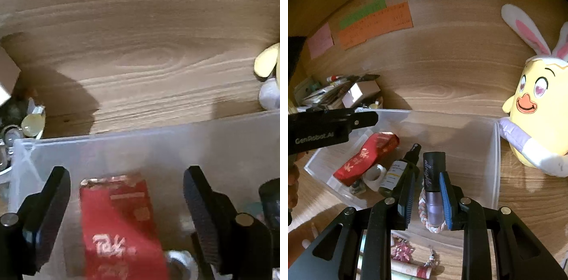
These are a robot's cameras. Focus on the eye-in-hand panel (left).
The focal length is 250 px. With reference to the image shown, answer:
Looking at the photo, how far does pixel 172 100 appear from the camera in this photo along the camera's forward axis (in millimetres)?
318

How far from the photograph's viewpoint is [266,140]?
0.239 metres

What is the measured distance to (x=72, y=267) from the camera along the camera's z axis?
178mm

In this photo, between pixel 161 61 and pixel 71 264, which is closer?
pixel 71 264

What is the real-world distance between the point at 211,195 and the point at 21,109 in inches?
6.95

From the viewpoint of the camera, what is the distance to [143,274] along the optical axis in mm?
146

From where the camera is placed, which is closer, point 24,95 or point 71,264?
point 71,264

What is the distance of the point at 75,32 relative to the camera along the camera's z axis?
0.211 m

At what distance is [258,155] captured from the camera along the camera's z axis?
25.5 cm

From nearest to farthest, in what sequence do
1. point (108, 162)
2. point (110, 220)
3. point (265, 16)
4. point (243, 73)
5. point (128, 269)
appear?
1. point (128, 269)
2. point (110, 220)
3. point (108, 162)
4. point (265, 16)
5. point (243, 73)

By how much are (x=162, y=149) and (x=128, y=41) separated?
0.118m

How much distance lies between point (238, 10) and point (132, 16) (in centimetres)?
12.9

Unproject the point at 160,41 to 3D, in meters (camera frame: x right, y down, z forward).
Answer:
(0.022, -0.104, 0.247)

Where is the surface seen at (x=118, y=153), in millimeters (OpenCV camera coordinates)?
(-17, 11, 188)

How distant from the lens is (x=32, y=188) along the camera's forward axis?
0.162 metres

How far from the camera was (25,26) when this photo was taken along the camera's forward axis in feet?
0.616

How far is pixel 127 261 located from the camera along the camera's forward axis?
0.505 feet

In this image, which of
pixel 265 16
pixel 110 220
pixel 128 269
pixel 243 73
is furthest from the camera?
pixel 243 73

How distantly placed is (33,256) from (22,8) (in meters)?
0.196

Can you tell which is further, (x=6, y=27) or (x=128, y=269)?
(x=6, y=27)

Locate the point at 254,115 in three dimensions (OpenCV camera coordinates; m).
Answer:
(0.100, -0.019, 0.198)

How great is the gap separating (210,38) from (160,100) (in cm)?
10.0

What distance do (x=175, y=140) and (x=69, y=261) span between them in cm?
13.2
